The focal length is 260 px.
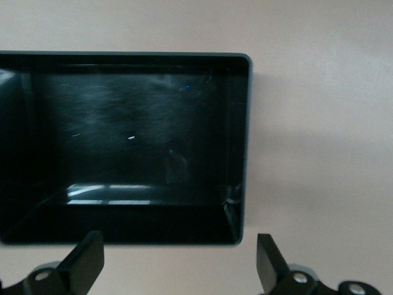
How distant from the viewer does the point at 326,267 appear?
0.473 metres

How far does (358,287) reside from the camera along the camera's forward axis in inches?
3.76

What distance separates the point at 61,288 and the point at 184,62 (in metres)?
0.306

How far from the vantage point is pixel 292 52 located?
14.93 inches

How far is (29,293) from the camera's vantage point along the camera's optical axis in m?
0.098

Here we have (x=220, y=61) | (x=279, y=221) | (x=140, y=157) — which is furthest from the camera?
(x=279, y=221)

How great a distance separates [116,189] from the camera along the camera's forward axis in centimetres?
43.2

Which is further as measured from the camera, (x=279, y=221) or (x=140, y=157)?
(x=279, y=221)

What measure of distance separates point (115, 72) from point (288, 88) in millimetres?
259

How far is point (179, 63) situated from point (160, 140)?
0.400 feet

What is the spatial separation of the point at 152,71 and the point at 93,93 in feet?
0.310

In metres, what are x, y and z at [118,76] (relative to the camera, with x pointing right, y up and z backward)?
(-0.114, 0.105, -0.385)

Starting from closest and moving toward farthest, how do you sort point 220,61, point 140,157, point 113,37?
point 220,61 → point 113,37 → point 140,157

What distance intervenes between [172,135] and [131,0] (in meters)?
0.199

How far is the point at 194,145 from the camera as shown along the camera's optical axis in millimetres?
413

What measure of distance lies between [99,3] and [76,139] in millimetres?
202

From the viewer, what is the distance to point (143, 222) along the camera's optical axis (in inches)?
15.46

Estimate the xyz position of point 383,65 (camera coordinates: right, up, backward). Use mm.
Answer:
(281, 124, -385)

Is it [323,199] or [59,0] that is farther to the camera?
[323,199]

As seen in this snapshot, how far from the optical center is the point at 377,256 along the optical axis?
469mm

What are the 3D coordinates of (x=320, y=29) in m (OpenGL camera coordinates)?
(0.179, 0.171, -0.371)

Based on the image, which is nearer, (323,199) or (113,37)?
(113,37)

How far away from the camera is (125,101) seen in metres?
0.394
